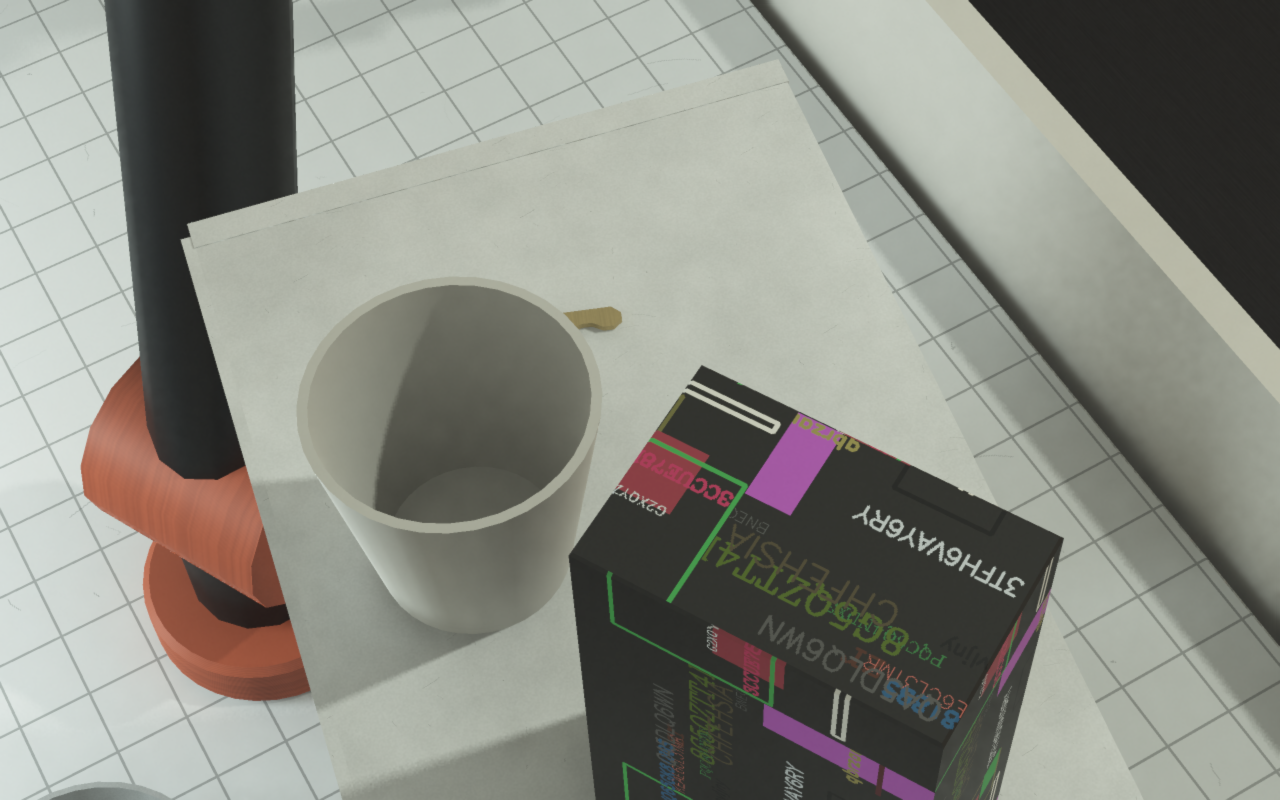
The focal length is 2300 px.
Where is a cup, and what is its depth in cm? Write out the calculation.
Position in the image: (456, 444)
Edge pixels: (379, 295), (561, 583)
Size in pixels = √((561 − 379)² + (583 − 295)²) = 341 px
True size ≈ 10.2 cm
Distance from the camera = focal length × true size / size in pixels = 2300 × 10.2 / 341 = 68.8 cm
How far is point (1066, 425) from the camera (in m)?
1.287
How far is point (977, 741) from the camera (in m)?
0.533
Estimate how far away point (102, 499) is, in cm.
111.9
